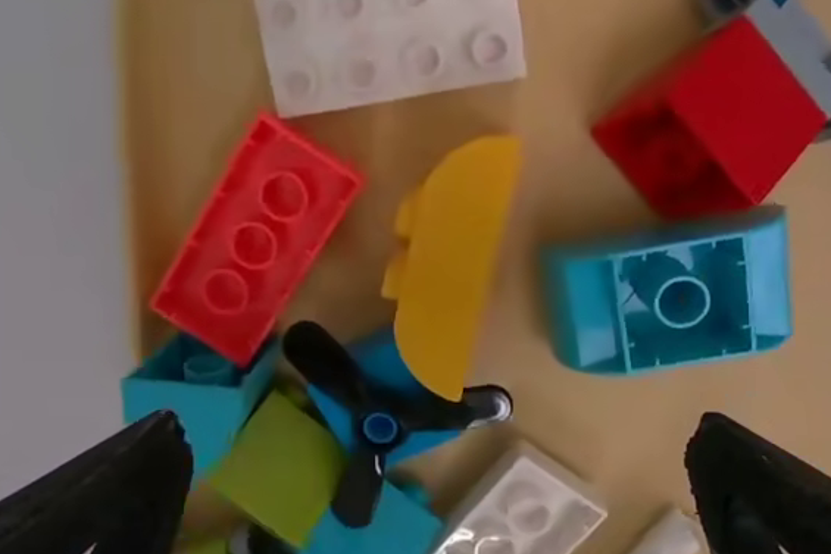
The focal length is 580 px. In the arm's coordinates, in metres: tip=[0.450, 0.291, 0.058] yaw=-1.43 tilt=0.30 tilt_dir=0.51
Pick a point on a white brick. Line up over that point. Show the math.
White brick: at (391, 27)
Going straight down, the gripper lands at: (455, 347)
Error right in the picture ~ -0.017 m
Error up in the picture ~ 0.078 m
Picture right, in the arm's axes = (cos(yaw), sin(yaw)) = (cos(-1.43), sin(-1.43)) = (0.140, -0.990)
Picture up, in the arm's axes = (-sin(yaw), cos(yaw)) = (0.990, 0.140)
Move = error right * picture right + error up * picture up = -0.017 * (0.140, -0.990) + 0.078 * (0.990, 0.140) = (0.075, 0.028) m
New position = tip + move = (0.450, 0.291) + (0.075, 0.028) = (0.525, 0.319) m
Length of the move = sqrt(0.075**2 + 0.028**2) = 0.080 m
Lined up already (within 0.02 m)? 0.080 >= 0.02, so no
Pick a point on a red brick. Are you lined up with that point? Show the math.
Red brick: at (253, 240)
Going straight down, the gripper lands at: (455, 347)
Error right in the picture ~ -0.057 m
Error up in the picture ~ 0.022 m
Picture right, in the arm's axes = (cos(yaw), sin(yaw)) = (cos(-1.43), sin(-1.43)) = (0.140, -0.990)
Picture up, in the arm's axes = (-sin(yaw), cos(yaw)) = (0.990, 0.140)
Move = error right * picture right + error up * picture up = -0.057 * (0.140, -0.990) + 0.022 * (0.990, 0.140) = (0.014, 0.060) m
New position = tip + move = (0.450, 0.291) + (0.014, 0.060) = (0.464, 0.351) m
Length of the move = sqrt(0.014**2 + 0.060**2) = 0.062 m
Lined up (within 0.02 m)? 0.062 >= 0.02, so no
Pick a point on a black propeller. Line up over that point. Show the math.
Black propeller: at (377, 431)
Going straight down, the gripper lands at: (455, 347)
Error right in the picture ~ -0.021 m
Error up in the picture ~ -0.026 m
Picture right, in the arm's axes = (cos(yaw), sin(yaw)) = (cos(-1.43), sin(-1.43)) = (0.140, -0.990)
Picture up, in the arm's axes = (-sin(yaw), cos(yaw)) = (0.990, 0.140)
Move = error right * picture right + error up * picture up = -0.021 * (0.140, -0.990) + (-0.026) * (0.990, 0.140) = (-0.029, 0.017) m
New position = tip + move = (0.450, 0.291) + (-0.029, 0.017) = (0.421, 0.308) m
Length of the move = sqrt((-0.029)**2 + 0.017**2) = 0.034 m
Lined up already (within 0.02 m)? 0.034 >= 0.02, so no
